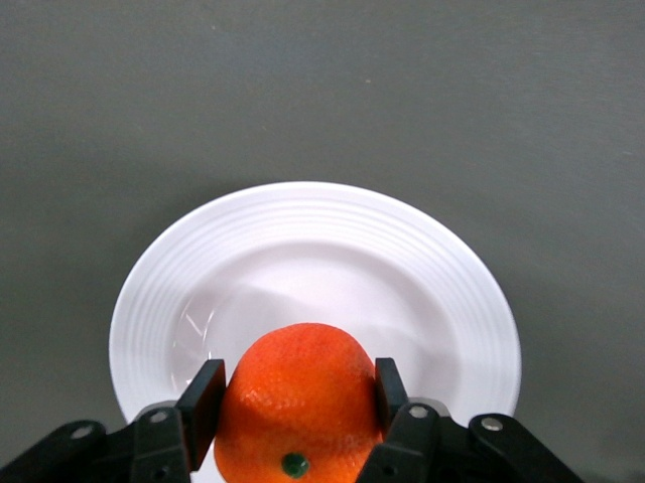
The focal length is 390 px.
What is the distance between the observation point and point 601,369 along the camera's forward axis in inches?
9.41

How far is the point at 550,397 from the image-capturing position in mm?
246

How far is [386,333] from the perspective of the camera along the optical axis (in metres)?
0.23

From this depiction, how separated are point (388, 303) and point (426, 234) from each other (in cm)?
4.8

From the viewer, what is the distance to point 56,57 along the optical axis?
0.20 metres

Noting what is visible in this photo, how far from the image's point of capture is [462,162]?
0.677ft

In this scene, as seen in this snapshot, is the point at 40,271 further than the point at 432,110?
Yes

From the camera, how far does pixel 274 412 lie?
13.5cm

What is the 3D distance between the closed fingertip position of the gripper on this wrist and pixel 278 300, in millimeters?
67

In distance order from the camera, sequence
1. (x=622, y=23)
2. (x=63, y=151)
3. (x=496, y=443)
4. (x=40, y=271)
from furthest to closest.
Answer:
(x=40, y=271) > (x=63, y=151) > (x=622, y=23) > (x=496, y=443)

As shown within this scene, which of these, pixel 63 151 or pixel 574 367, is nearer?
pixel 63 151

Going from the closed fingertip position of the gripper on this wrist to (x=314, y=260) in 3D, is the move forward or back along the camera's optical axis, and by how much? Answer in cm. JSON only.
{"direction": "forward", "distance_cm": 4.7}

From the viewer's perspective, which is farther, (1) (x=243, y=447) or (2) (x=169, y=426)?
(1) (x=243, y=447)

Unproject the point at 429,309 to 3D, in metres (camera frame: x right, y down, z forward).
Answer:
(0.057, 0.035, 0.211)

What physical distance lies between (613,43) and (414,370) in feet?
0.65

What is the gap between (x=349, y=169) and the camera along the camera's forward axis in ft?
0.69

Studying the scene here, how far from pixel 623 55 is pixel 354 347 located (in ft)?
0.62

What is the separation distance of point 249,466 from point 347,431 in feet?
0.12

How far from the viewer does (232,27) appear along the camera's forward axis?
0.19 meters

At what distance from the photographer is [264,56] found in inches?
7.69

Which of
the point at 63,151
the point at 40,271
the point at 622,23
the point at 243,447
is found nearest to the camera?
the point at 243,447

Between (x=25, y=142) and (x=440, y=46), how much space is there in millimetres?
227

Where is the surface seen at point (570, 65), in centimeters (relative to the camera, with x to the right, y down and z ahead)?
(12.1, -8.9, 19.0)

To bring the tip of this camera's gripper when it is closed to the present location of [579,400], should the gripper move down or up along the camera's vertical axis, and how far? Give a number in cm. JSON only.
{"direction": "down", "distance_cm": 3.7}

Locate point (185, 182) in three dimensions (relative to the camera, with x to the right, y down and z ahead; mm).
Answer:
(-77, -35, 216)

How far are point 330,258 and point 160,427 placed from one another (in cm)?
12.1

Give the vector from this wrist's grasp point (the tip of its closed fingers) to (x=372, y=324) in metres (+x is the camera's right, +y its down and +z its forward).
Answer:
(0.037, -0.017, 0.061)
